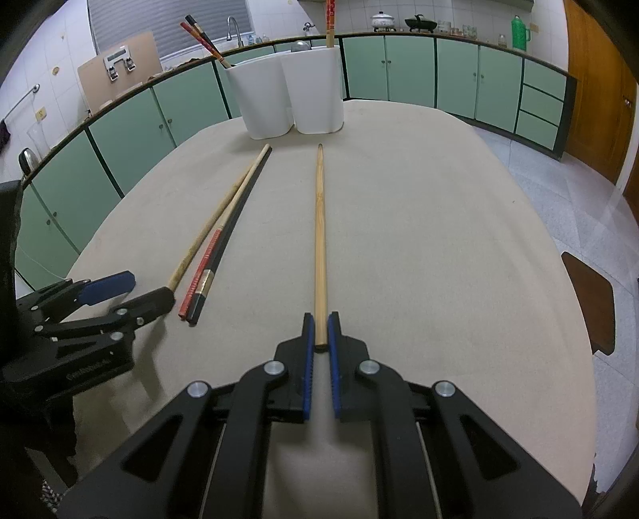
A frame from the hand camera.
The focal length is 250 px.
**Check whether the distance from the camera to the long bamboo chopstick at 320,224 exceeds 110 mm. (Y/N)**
Y

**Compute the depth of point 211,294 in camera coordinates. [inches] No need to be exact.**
Point 211,294 sits about 6 in away.

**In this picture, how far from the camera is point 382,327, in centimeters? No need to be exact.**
12 cm, roughly.

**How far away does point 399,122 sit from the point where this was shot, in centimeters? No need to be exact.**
The depth is 31 cm.

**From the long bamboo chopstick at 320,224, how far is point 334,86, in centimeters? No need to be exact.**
The distance is about 21 cm.

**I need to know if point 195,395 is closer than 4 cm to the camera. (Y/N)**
N

